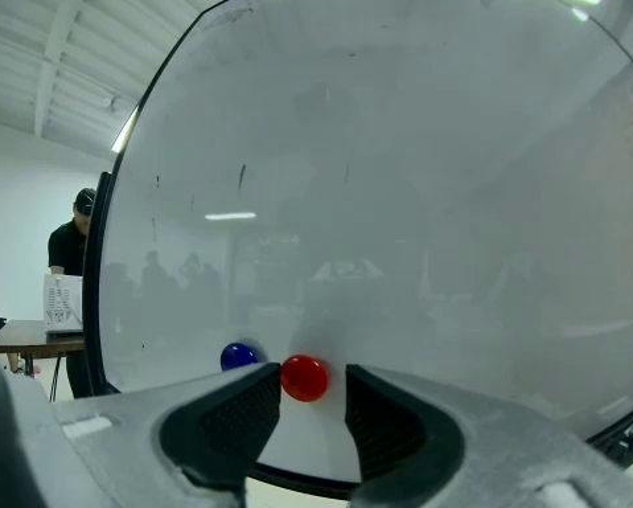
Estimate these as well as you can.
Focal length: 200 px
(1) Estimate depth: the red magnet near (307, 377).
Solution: 9.8 cm
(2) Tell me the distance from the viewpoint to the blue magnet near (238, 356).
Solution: 11.5 cm
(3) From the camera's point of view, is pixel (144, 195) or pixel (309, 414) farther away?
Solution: pixel (144, 195)
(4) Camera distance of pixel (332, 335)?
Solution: 10.4 cm
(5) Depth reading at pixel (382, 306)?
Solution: 10.0 cm
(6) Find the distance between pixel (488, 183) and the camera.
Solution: 9.4 cm
